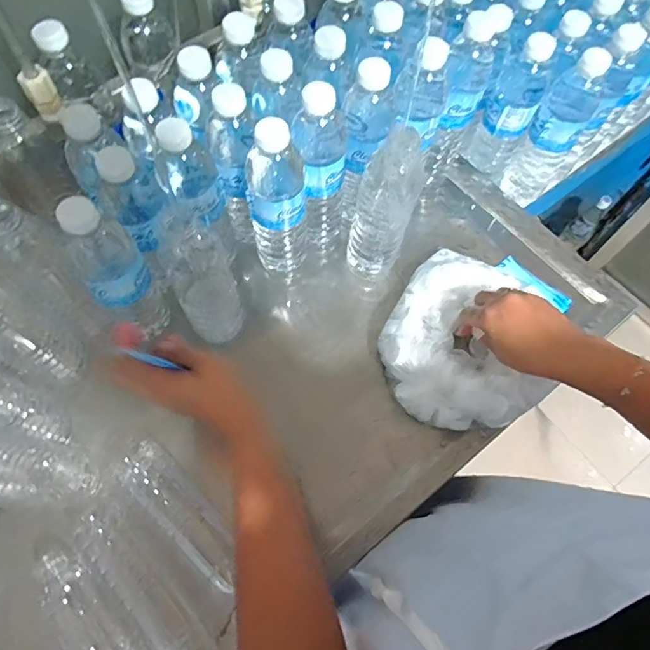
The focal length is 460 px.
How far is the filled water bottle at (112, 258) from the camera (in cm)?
45.2
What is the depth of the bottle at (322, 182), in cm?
52.7
